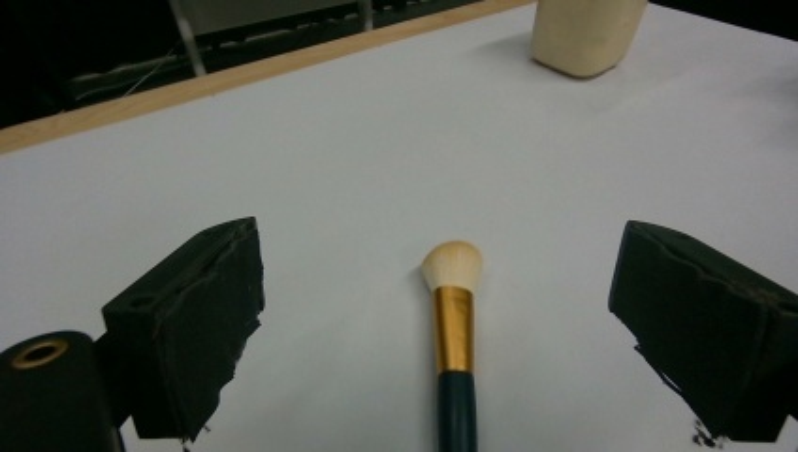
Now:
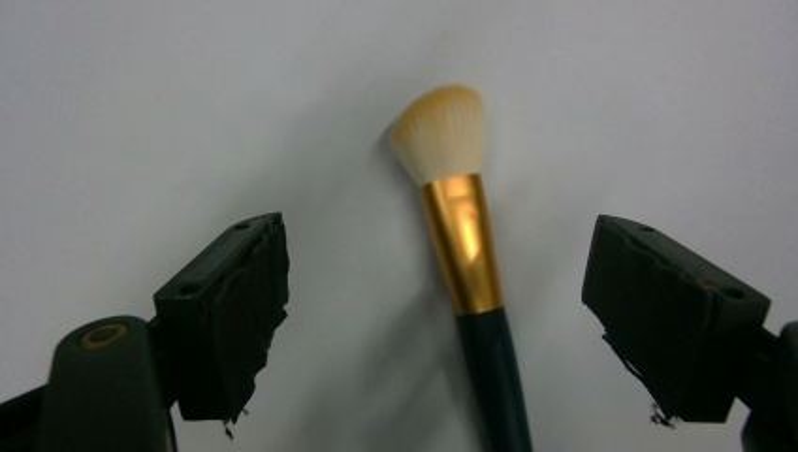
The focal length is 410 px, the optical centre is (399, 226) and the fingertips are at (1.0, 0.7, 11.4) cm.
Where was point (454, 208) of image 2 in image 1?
[452, 303]
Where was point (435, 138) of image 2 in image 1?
[449, 261]
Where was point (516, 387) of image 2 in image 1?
[472, 438]
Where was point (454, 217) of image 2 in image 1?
[451, 308]
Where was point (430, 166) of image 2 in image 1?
[442, 276]
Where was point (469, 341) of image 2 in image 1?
[442, 393]
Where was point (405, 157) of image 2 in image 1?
[428, 271]
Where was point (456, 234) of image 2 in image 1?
[449, 318]
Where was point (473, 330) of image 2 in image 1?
[446, 384]
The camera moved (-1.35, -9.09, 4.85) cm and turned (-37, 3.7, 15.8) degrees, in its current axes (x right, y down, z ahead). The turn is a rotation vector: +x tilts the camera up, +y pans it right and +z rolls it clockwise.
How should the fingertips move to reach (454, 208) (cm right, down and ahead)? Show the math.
Match in image 1: (452, 303)
Lens distortion: small
Corrected for the turn = (452, 303) rotated by (37, -3.7, -15.8) degrees = (410, 11)
Shift in y = 11 - 208 = -197 px
Pixels from centre = 11 - 226 = -215 px
Depth = (focal length * move down - pixels from centre * move ahead) / shift = (410 * (-9.09) - (-215) * 4.85) / (-197) = (-3726.9 - (-1042.75)) / (-197) = -2684.15 / (-197) = 13.6 cm
Right of the camera = (x - centre x) * depth / focal length = (454 - 399) * 13.6 / 410 = 1.8 cm
Down from the camera = (y - centre y) * depth / focal length = (208 - 226) * 13.6 / 410 = -0.6 cm
From the fingertips = (right, down, depth) - fingertips = (1.8, -0.6, 13.6) - (1.0, 0.7, 11.4) = (0.8, -1.3, 2.2) cm
Is that point where the fingertips would close? no
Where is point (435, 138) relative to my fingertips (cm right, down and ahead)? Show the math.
Match in image 1: (449, 261)
Lens distortion: small
Corrected for the turn = (449, 261) rotated by (37, -3.7, -15.8) degrees = (395, -42)
Shift in y = -42 - 138 = -180 px
Pixels from centre = -42 - 226 = -268 px
Depth = (focal length * move down - pixels from centre * move ahead) / shift = (410 * (-9.09) - (-268) * 4.85) / (-180) = (-3726.9 - (-1299.8)) / (-180) = -2427.1 / (-180) = 13.5 cm
Right of the camera = (x - centre x) * depth / focal length = (435 - 399) * 13.5 / 410 = 1.2 cm
Down from the camera = (y - centre y) * depth / focal length = (138 - 226) * 13.5 / 410 = -2.9 cm
From the fingertips = (right, down, depth) - fingertips = (1.2, -2.9, 13.5) - (1.0, 0.7, 11.4) = (0.2, -3.6, 2.1) cm
Is that point where the fingertips would close? no
